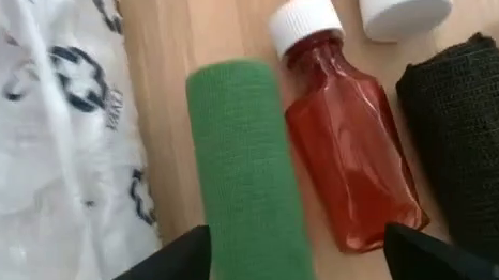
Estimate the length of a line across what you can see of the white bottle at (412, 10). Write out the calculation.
Real size ~ 3.9 cm
Edges: (361, 10), (450, 10)
Size in pixels = 450 - 361 = 89 px
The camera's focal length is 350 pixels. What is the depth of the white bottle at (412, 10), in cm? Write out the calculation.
Depth = focal length * real size / size in pixels = 350 * 3.9 / 89 = 15.3 cm
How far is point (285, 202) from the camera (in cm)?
12.3
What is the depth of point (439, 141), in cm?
14.1
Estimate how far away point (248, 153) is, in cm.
12.1
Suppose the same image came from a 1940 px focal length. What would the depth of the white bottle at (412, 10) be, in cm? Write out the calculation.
Depth = focal length * real size / size in pixels = 1940 * 3.9 / 89 = 85.0 cm
